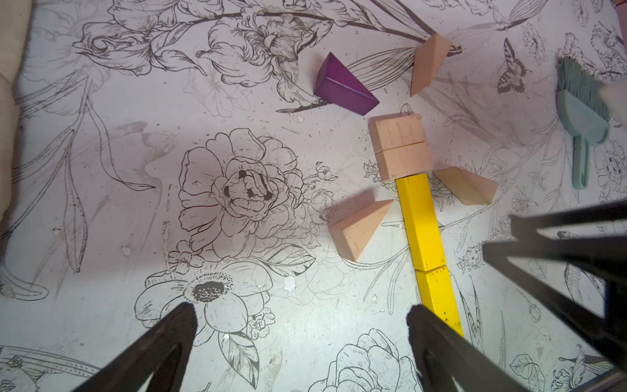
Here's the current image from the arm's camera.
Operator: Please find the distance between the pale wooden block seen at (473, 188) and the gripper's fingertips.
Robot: 24.0 centimetres
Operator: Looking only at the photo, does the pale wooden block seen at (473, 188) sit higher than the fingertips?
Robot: yes
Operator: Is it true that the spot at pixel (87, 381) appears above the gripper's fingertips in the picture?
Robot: no
